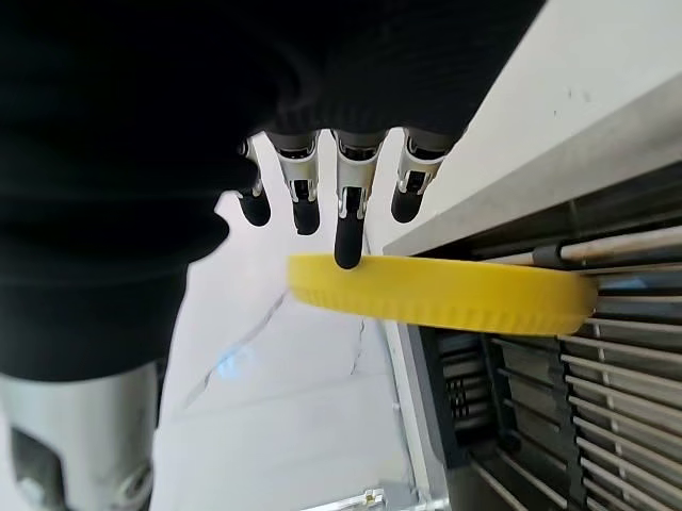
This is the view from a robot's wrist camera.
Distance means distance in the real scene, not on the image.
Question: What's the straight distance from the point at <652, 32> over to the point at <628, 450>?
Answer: 227 mm

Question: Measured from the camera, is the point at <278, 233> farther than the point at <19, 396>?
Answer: yes

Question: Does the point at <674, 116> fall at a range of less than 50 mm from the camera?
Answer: no

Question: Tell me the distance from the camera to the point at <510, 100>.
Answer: 168 mm

